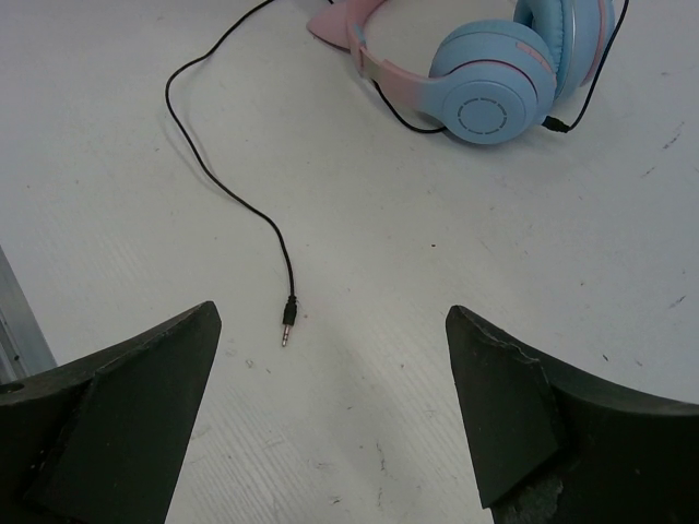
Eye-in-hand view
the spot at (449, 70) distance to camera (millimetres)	287
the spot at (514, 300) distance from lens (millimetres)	293
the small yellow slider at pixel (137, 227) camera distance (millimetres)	small yellow slider not found
